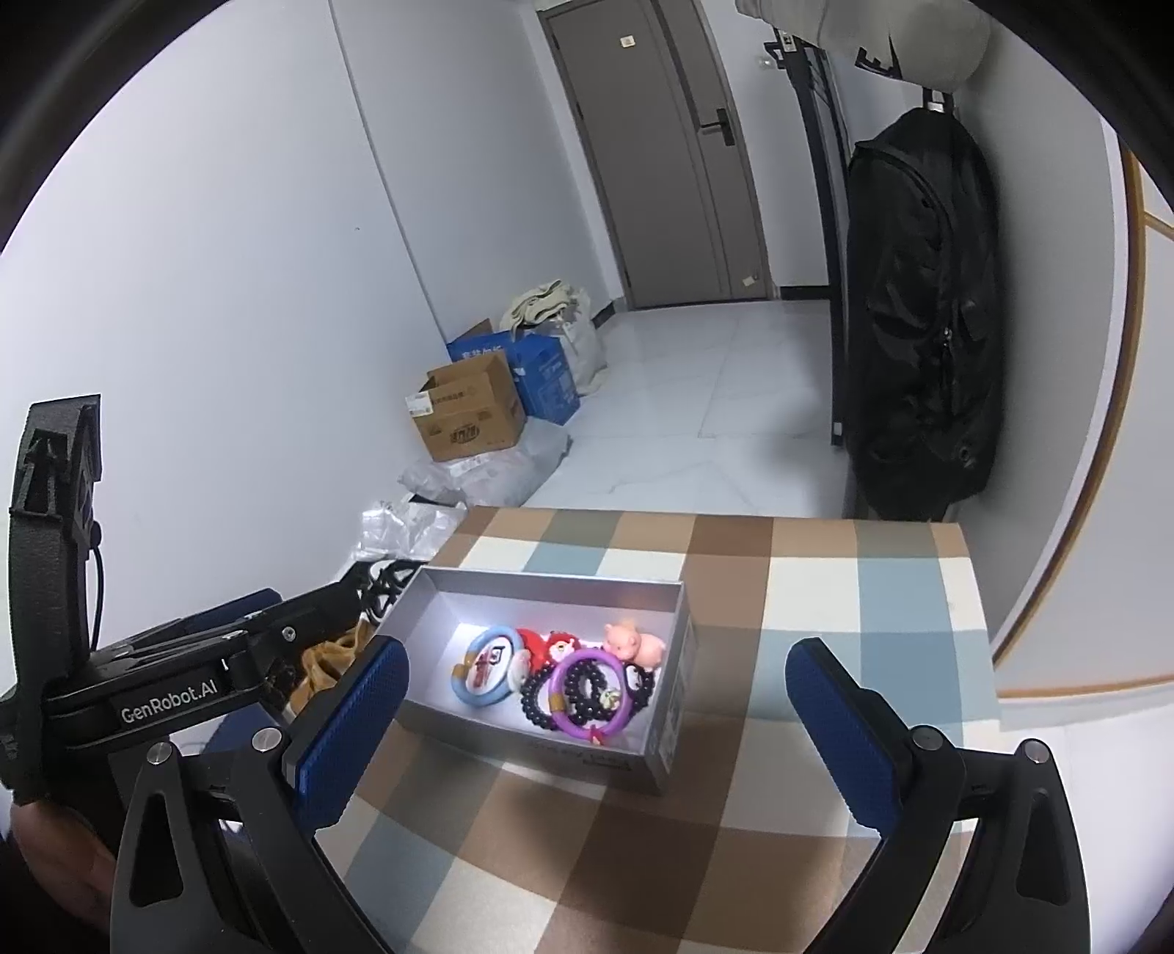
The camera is 0.234 m above the work surface.
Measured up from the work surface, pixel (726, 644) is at 0.000 m.
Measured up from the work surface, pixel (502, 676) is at 0.021 m.
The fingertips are 0.130 m off the work surface.
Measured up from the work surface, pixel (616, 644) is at 0.033 m.
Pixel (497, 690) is 0.015 m above the work surface.
